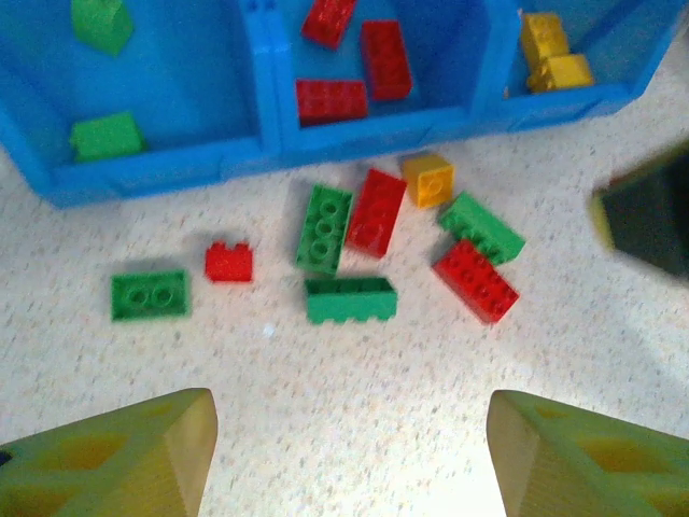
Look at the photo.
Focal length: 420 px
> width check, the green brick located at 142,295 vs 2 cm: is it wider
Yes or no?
yes
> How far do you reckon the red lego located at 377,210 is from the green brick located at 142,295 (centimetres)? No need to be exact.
18 cm
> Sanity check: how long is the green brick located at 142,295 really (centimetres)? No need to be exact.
5 cm
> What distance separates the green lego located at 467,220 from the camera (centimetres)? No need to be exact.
32 cm
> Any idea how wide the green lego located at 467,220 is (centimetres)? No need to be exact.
3 cm
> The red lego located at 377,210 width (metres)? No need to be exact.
0.03 m
